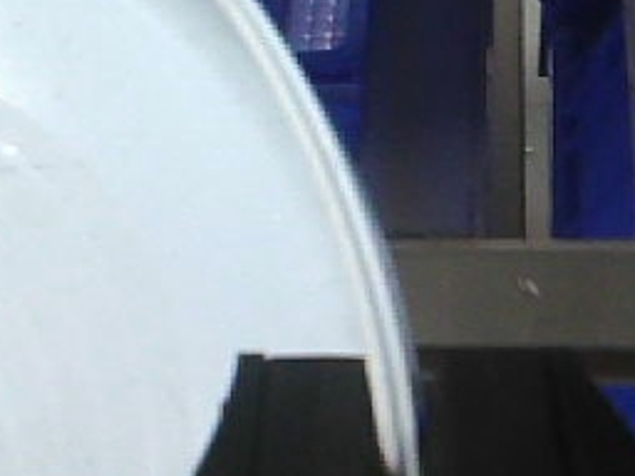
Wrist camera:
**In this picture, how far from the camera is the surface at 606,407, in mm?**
The surface at 606,407 sits 101 millimetres from the camera.

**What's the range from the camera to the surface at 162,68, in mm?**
The z-distance from the camera to the surface at 162,68 is 139 millimetres.

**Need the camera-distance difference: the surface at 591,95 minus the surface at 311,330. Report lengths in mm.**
The front-to-back separation from the surface at 311,330 back to the surface at 591,95 is 689 millimetres.

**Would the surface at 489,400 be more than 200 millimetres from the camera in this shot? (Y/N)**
N.

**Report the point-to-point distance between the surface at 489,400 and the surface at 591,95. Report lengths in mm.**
The straight-line distance between the surface at 489,400 and the surface at 591,95 is 743 millimetres.

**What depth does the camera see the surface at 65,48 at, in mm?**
The surface at 65,48 appears at a camera distance of 146 millimetres.

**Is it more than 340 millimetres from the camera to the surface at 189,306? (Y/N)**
N.

